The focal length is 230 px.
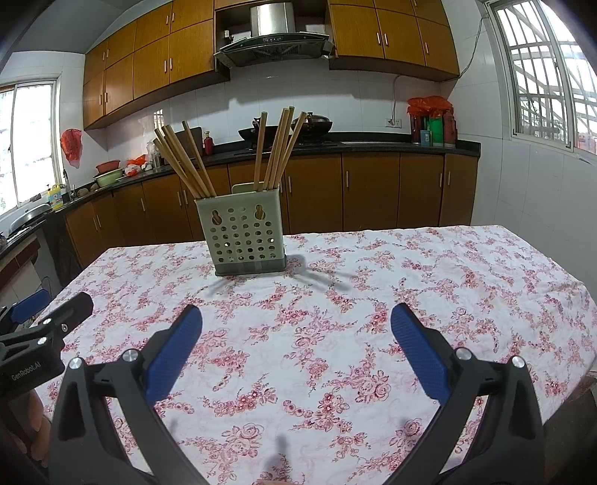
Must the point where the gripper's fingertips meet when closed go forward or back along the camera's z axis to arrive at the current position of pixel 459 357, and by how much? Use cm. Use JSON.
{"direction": "back", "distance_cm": 6.8}

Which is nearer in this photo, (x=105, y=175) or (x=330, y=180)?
(x=330, y=180)

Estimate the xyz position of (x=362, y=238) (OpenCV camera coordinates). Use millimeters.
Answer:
(143, -11, 489)

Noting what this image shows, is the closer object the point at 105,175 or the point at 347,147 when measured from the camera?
the point at 347,147

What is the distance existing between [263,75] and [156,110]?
114.1 centimetres

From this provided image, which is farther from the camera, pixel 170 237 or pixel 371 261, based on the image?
pixel 170 237

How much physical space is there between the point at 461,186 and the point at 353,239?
5.167 feet

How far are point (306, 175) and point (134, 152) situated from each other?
193.2cm

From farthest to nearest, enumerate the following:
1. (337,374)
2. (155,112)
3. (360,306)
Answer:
(155,112), (360,306), (337,374)

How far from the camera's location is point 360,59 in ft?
4.24

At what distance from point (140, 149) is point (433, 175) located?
2.74 m

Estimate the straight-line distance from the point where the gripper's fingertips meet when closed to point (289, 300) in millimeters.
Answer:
200

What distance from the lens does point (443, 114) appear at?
4.822 ft

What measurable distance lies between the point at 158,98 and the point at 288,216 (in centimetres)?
172.1

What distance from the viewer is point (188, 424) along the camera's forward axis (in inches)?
5.91

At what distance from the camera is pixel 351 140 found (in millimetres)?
1856

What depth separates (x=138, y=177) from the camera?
1.48 metres

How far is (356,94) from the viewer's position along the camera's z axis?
1.67 meters

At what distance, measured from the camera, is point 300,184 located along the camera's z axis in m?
1.49

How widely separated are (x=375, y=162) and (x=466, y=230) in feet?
3.44

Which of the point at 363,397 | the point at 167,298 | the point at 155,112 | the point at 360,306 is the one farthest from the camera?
the point at 155,112

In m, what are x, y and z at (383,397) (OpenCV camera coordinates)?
(0.083, 0.148, 0.173)

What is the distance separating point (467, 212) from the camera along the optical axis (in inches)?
60.02

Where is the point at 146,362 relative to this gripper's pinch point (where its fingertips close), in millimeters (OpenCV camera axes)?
(-57, 8, -66)

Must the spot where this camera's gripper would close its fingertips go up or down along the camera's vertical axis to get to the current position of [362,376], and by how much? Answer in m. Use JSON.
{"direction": "down", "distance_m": 0.100}

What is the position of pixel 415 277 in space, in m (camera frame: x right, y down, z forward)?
(0.198, 0.056, 0.345)

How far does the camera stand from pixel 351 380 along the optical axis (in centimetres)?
19.8
